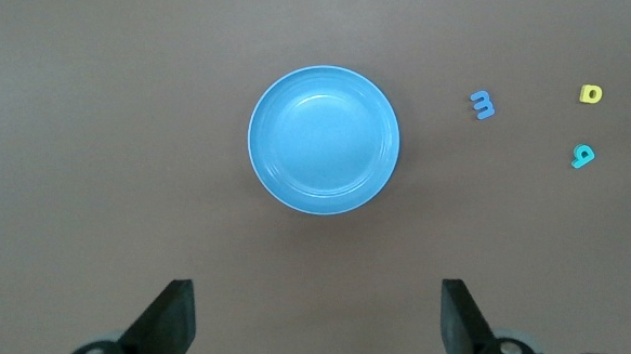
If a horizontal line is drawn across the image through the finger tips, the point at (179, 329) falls below it.
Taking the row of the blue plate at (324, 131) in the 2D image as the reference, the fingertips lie below it.
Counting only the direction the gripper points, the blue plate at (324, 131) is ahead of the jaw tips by 40.4 centimetres.
